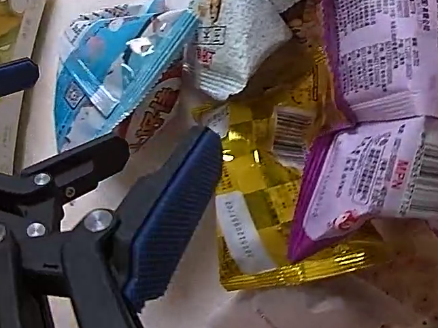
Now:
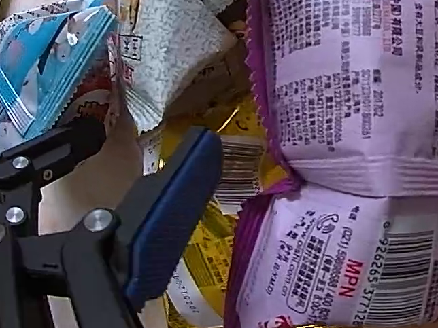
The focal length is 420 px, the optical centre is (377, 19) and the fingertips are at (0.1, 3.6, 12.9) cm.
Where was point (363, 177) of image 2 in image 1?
[408, 104]
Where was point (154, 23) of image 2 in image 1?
[236, 16]
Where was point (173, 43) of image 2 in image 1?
[252, 31]
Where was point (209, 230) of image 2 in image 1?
[269, 180]
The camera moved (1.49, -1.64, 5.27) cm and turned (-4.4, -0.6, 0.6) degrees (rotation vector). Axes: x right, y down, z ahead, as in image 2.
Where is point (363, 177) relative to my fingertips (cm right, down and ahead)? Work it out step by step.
Match in image 1: (408, 104)
Lens distortion: small
Corrected for the turn = (408, 104) rotated by (4.4, 0.6, -0.6) degrees = (413, 71)
Parallax in y = 71 - 177 = -106 px
Pixels from centre = 71 - 19 = 52 px
Depth = (focal length * move down - pixels from centre * move ahead) / parallax = (420 * (-1.64) - 52 * 5.27) / (-106) = (-688.8 - 274.04) / (-106) = -962.84 / (-106) = 9.1 cm
Right of the camera ~ -0.3 cm
Down from the camera ~ 3.6 cm
Offset = (right, down, depth) - fingertips = (-0.3, 3.6, 9.1) - (0.1, 3.6, 12.9) = (-0.4, 0.0, -3.8) cm
Is that point where the fingertips would close? maybe
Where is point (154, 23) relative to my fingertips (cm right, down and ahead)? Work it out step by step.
Match in image 1: (236, 16)
Lens distortion: too large to triangulate
Depth ~ 13.2 cm
Right of the camera ~ -7.8 cm
Down from the camera ~ 0.1 cm
Offset = (right, down, depth) - fingertips = (-7.8, 0.1, 13.2) - (0.1, 3.6, 12.9) = (-7.9, -3.5, 0.3) cm
Is that point where the fingertips would close? no
